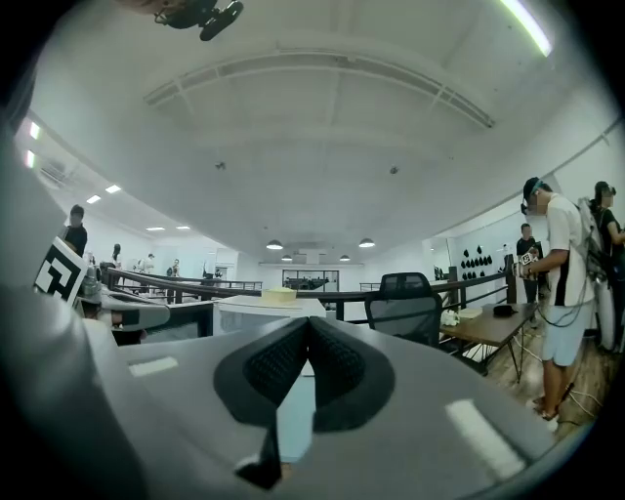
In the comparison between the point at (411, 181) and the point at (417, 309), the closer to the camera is the point at (417, 309).
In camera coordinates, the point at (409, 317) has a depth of 0.78 metres.
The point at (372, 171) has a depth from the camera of 3.05 metres.
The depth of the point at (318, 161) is 2.87 metres.
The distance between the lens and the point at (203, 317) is 0.42 metres.
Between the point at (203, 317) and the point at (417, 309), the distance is 1.12 metres.
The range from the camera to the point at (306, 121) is 2.02 metres.
